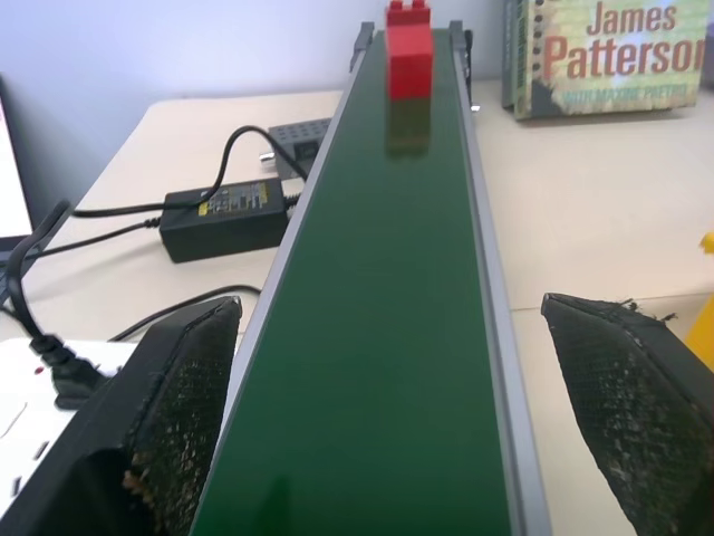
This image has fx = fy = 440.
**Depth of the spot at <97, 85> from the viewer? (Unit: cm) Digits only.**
59.1

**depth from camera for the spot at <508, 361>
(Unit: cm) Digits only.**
15.1

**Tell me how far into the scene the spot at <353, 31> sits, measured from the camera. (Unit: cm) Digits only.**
53.9

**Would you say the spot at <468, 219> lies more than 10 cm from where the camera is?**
Yes

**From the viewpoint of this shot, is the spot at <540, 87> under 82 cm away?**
Yes

